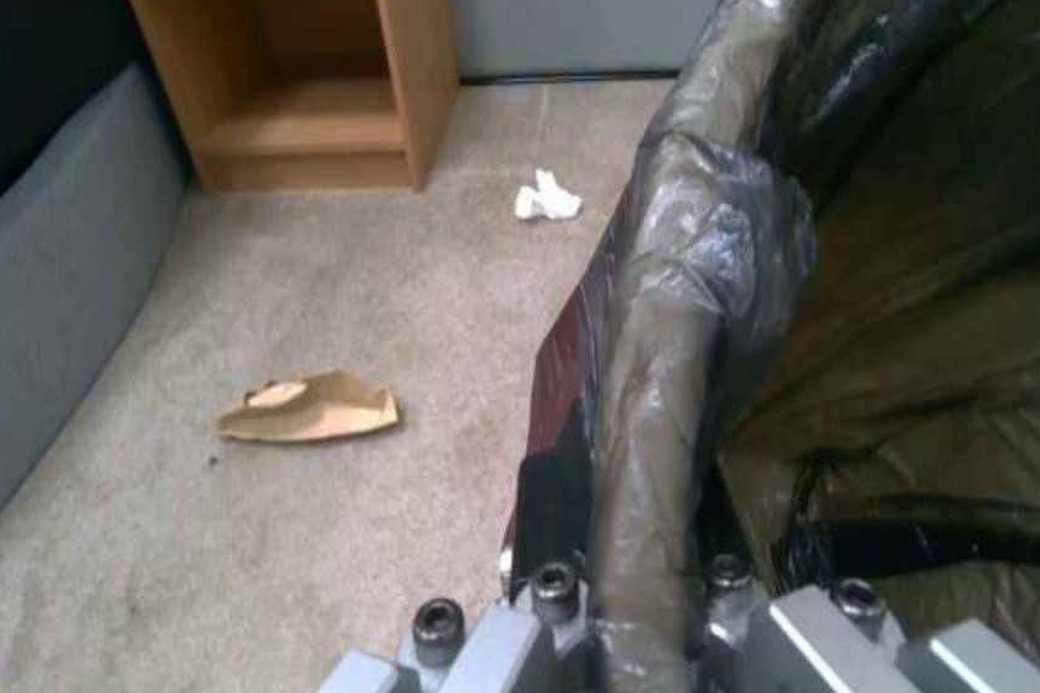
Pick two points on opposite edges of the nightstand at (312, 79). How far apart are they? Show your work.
Actual size ≈ 45.6 cm
Edges: (161, 79), (458, 79)
Size in the image = 458 - 161 = 297 px
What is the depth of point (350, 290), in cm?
83.9
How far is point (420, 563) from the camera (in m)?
0.599
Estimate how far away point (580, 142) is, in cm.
101.5
